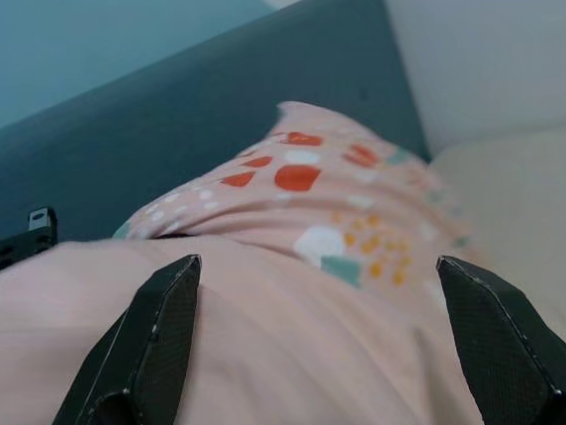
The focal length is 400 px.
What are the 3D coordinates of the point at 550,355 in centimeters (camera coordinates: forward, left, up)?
(7.2, -4.9, -2.6)

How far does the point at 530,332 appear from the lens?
7.7cm

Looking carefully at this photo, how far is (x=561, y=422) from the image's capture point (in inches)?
2.66

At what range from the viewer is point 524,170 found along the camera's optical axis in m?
0.824

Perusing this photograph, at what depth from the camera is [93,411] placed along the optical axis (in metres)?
0.065

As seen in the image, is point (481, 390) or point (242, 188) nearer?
point (481, 390)

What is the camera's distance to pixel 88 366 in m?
0.072

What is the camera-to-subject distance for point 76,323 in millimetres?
103

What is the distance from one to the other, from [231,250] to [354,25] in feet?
2.728

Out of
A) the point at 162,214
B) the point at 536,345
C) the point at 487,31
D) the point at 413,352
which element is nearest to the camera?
the point at 536,345

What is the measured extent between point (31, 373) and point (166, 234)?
0.115 m

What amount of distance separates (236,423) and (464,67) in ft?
3.085

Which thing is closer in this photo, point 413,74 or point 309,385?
point 309,385

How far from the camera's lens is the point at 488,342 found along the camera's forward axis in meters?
0.087

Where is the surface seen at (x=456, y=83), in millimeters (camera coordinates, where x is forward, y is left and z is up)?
(884, -386, 286)

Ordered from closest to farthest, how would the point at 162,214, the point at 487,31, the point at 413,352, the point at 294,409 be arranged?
the point at 294,409 → the point at 413,352 → the point at 162,214 → the point at 487,31

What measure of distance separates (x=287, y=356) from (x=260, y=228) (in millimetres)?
113

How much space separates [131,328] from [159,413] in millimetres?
18

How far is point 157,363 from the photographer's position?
0.079 metres

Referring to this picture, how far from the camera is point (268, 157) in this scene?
30.4 cm

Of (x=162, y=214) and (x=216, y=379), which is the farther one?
(x=162, y=214)

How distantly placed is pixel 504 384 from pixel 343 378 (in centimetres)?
5.1

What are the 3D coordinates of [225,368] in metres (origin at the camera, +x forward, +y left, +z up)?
(0.111, 0.016, -0.043)
